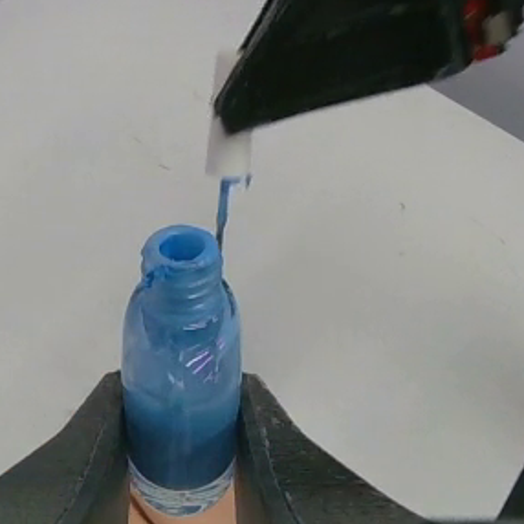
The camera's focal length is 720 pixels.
How about the small blue bottle, does it exceed 1.3 inches across? (yes/no)
Answer:
No.
